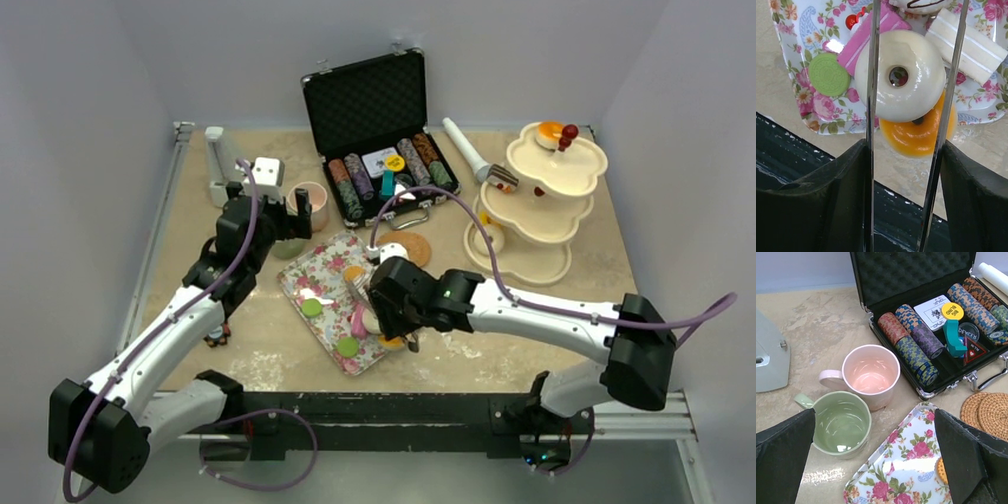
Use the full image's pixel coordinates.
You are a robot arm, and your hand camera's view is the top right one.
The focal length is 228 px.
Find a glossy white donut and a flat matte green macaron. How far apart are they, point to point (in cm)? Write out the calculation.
Glossy white donut: at (901, 82), depth ≈ 17.3 cm
Flat matte green macaron: at (828, 74), depth ≈ 22.7 cm
Offset across the image ≈ 7.6 cm
Depth offset = 22.7 − 17.3 = 5.4 cm
Straight-line distance = √(offset across the image² + depth offset²) = √(7.6² + 5.4²) = 9.3 cm
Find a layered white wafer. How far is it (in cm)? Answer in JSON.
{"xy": [966, 38], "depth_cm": 18.0}
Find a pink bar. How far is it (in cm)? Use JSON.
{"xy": [862, 35], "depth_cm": 19.0}
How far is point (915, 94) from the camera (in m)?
0.167
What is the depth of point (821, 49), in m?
0.226
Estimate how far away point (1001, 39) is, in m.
0.198
